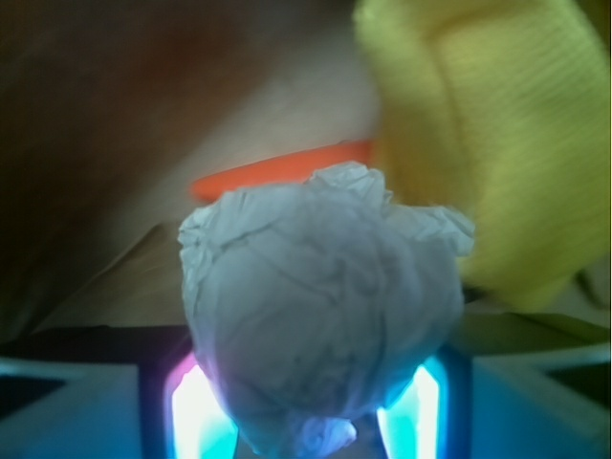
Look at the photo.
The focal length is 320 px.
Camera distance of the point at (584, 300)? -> 0.112 meters
